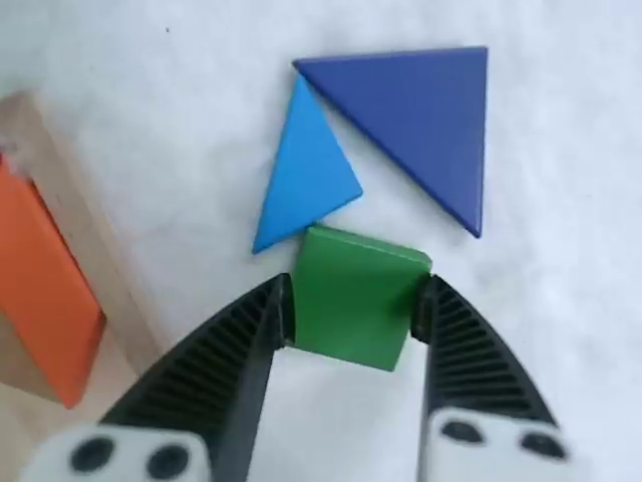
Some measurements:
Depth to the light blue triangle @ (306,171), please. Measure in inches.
4.7

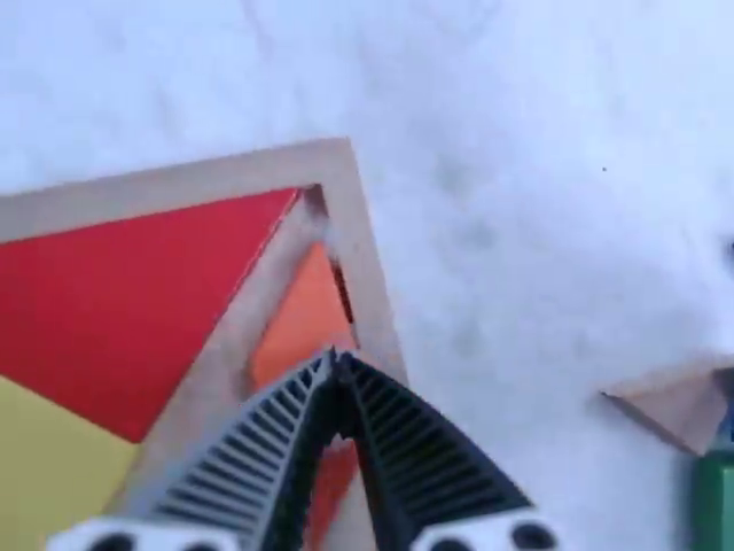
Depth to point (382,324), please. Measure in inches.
5.1

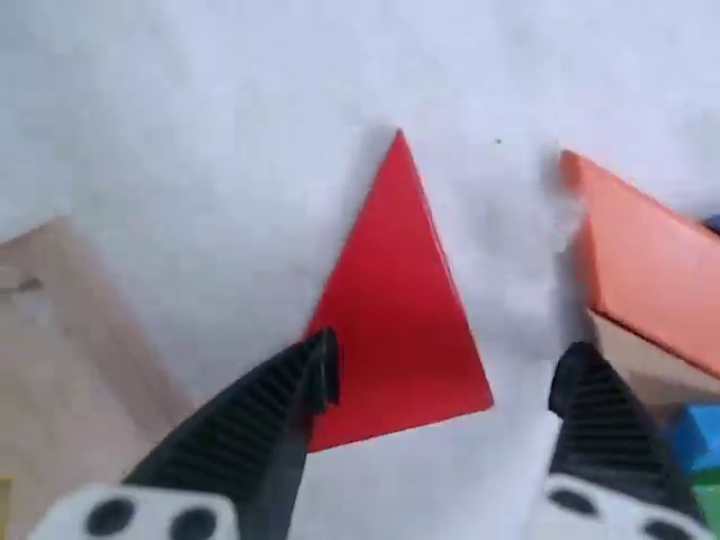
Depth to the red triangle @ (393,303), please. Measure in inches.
4.6

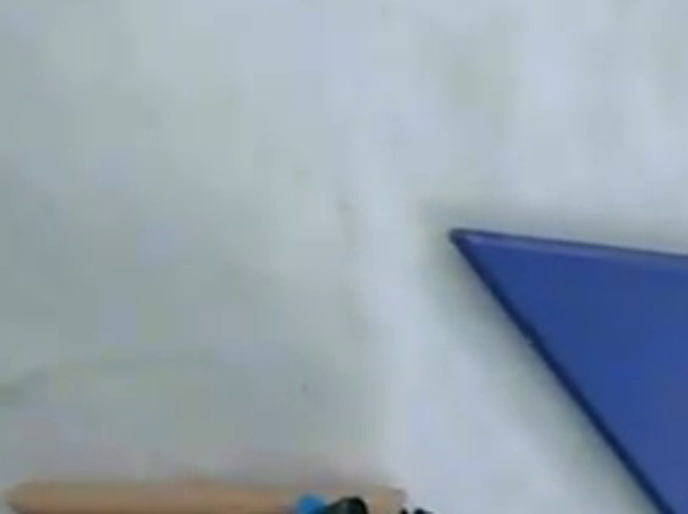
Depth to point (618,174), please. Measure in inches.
5.1

